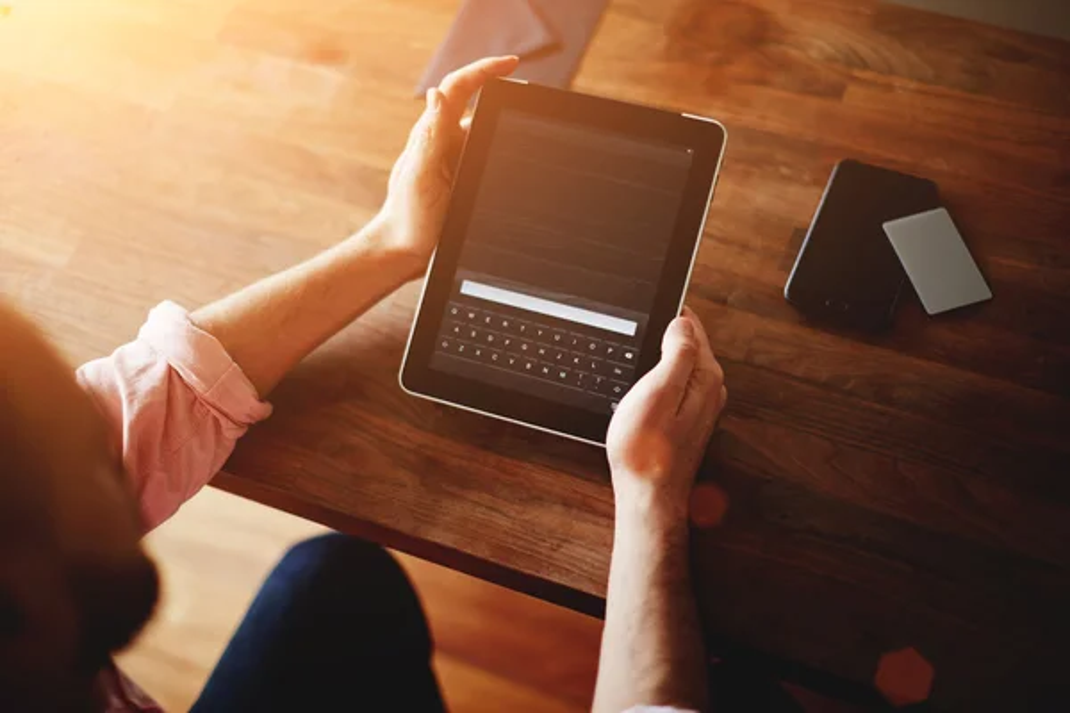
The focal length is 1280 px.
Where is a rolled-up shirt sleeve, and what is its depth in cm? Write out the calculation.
Location: (172, 409)
Edges: (168, 302), (173, 512)
Span in the image = √((173 − 168)² + (512 − 302)²) = 210 px
Physical span ≈ 14.8 cm
Distance = focal length × physical span ÷ span in the image = 1280 × 14.8 ÷ 210 = 90.2 cm
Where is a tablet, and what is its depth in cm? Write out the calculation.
Location: (560, 255)
Edges: (485, 412), (635, 106)
Span in the image = √((635 − 485)² + (412 − 106)²) = 341 px
Physical span ≈ 23.9 cm
Distance = focal length × physical span ÷ span in the image = 1280 × 23.9 ÷ 341 = 89.7 cm
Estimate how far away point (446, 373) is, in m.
0.910
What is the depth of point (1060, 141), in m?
0.959
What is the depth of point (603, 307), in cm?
89.0
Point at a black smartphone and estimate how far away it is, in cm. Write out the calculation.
Location: (856, 246)
Edges: (826, 319), (887, 170)
Span in the image = √((887 − 826)² + (319 − 170)²) = 161 px
Physical span ≈ 11.9 cm
Distance = focal length × physical span ÷ span in the image = 1280 × 11.9 ÷ 161 = 94.6 cm
